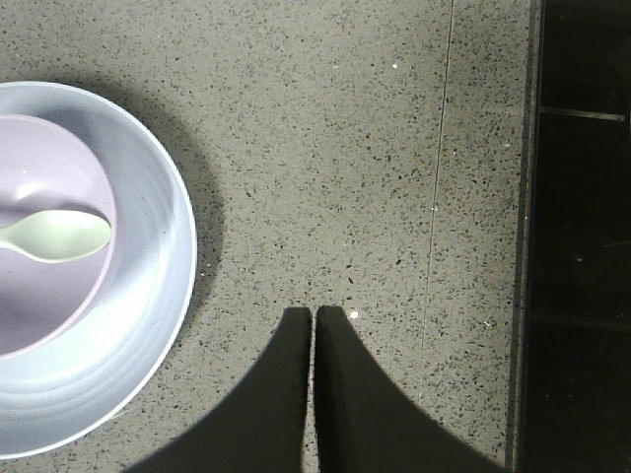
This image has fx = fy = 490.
Is the surface at <167, 333> set back farther from the camera than the surface at <510, 47>?
No.
what's the real distance the surface at <248, 212> to the surface at <52, 355>
(Unit: centimeters) A rough figure will do. Digits only.
15
If I drew a straight line from the surface at <406, 352> to the surface at <125, 127>, how long would it be in centimeters? A rough figure will do. Digits only.
22
